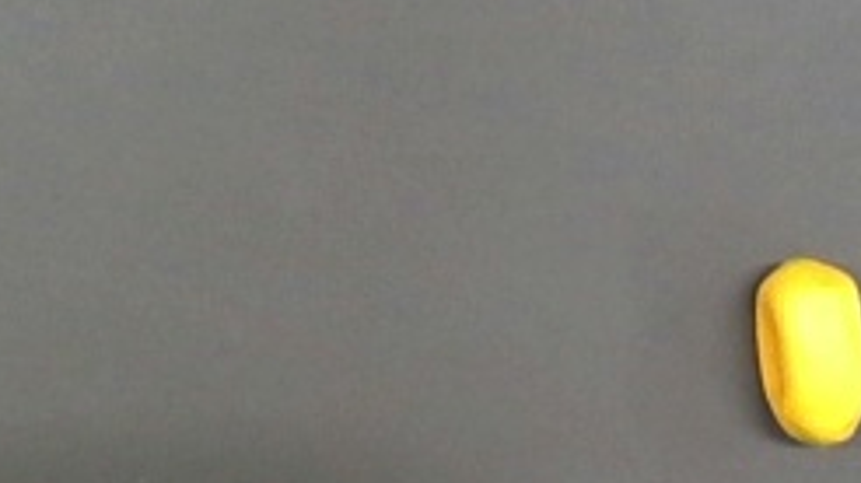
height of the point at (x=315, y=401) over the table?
0.000 m

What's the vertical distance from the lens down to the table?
0.608 m

